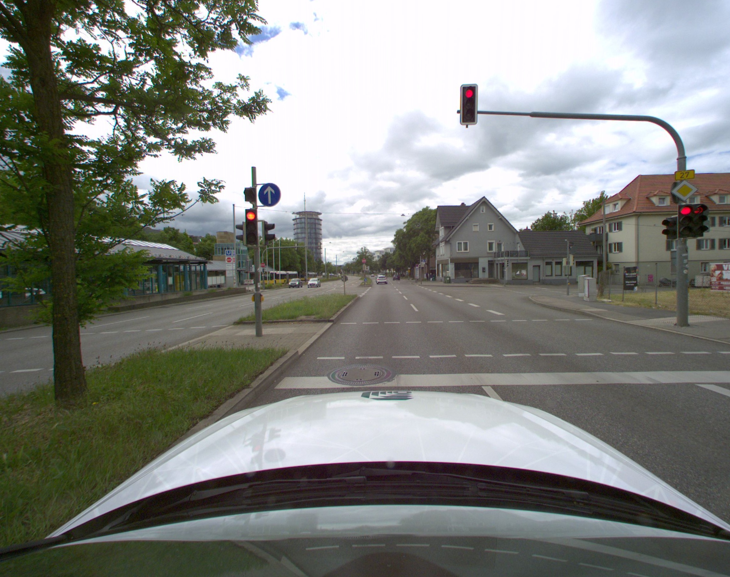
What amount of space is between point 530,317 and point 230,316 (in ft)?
37.7

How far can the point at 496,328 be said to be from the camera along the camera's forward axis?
8458 mm

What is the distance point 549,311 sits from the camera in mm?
11947

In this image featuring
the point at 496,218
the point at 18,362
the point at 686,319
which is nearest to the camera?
the point at 18,362

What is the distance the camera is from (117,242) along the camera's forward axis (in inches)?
140

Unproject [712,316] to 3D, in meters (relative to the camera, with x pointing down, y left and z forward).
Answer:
(0.83, -10.23, 8.52)

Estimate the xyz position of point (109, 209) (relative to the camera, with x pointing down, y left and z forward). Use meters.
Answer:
(-0.96, 3.13, 3.94)

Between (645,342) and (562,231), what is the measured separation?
4129 cm

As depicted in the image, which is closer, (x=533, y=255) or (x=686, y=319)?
(x=686, y=319)

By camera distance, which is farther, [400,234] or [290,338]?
[400,234]

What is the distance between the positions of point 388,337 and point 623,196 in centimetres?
4915

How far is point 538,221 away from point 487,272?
55.2ft

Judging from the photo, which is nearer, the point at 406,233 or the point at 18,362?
the point at 18,362

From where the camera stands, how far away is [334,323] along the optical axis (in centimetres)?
994

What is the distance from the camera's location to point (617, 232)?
4039cm

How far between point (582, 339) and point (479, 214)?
38858 mm

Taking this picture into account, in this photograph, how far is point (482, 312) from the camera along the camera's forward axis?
12113 mm

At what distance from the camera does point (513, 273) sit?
3892cm

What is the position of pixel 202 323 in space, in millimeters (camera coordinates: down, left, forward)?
(1203, 5693, 11337)

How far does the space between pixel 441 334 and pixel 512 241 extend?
39984mm

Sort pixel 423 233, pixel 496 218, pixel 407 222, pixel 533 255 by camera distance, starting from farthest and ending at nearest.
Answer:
pixel 407 222
pixel 423 233
pixel 496 218
pixel 533 255

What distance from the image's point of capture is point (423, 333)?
8007 mm

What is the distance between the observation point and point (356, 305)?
15.2 m
